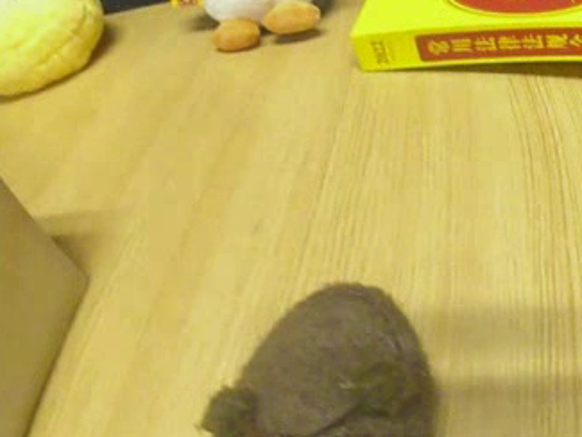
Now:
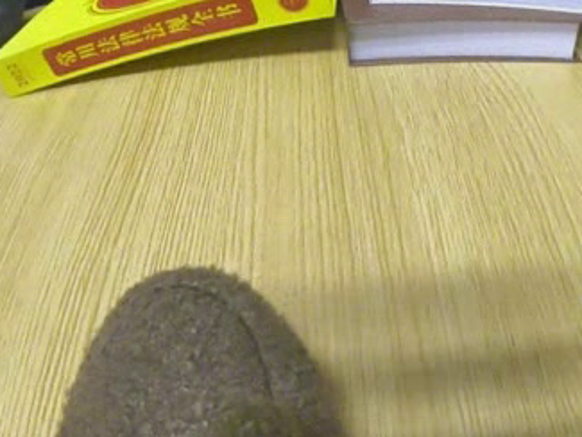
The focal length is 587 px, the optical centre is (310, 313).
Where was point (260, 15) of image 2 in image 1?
out of view
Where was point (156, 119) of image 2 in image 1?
[553, 125]
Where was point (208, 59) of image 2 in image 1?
[566, 75]
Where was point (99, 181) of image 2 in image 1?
[524, 176]
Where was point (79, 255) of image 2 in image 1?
[533, 242]
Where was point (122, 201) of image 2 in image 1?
[556, 199]
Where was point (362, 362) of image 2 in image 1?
out of view
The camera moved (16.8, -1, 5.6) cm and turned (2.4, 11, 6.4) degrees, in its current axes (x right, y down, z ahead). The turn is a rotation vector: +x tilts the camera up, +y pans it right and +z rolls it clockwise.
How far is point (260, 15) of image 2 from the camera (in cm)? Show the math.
Same point in image 1: out of view, so can't triangulate
Depth by eye: about 32.8 cm
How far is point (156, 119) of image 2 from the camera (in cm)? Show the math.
Same point in image 1: (553, 125)
Lens distortion: too large to triangulate
Depth by eye: about 32.6 cm
